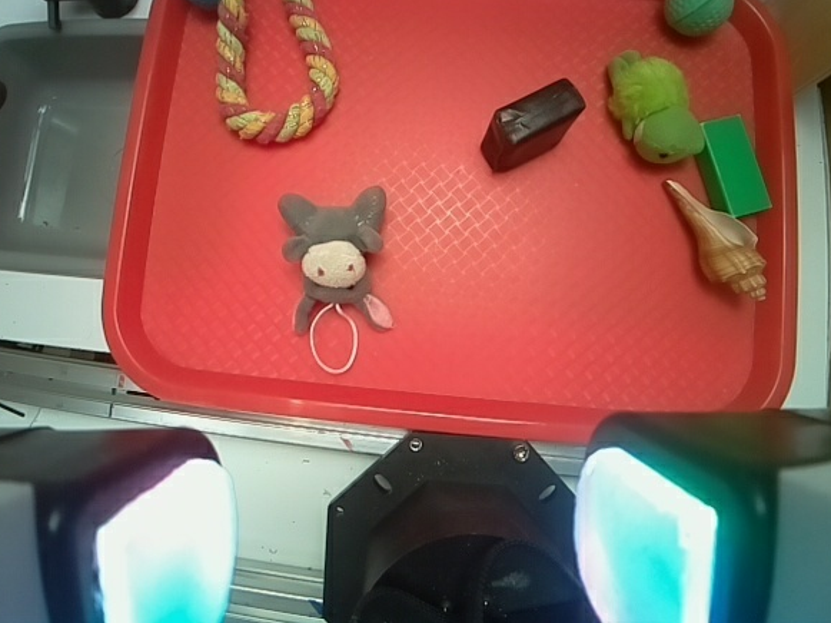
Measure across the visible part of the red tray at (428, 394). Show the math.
Actual size: about 41.5 cm
Edges: (127, 153), (794, 219)
Size in the image = sqrt((794 - 127)^2 + (219 - 153)^2) = 670 px
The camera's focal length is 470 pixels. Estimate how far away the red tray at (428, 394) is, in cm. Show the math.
Distance = focal length * actual size / size in the image = 470 * 41.5 / 670 = 29.1 cm
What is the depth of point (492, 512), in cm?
21.4
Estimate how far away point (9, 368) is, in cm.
29.1
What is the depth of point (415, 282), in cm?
28.8
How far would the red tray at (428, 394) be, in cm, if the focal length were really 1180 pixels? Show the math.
Distance = focal length * actual size / size in the image = 1180 * 41.5 / 670 = 73.1 cm
